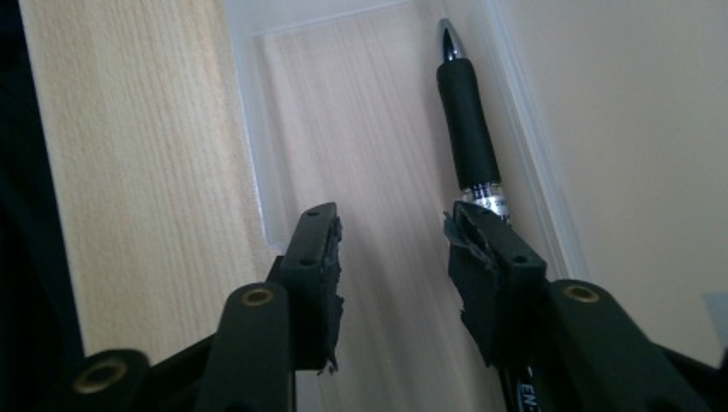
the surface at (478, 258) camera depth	76 millimetres
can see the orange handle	No
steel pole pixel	Not found
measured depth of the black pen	110 millimetres
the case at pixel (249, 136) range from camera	119 millimetres
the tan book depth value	Not found
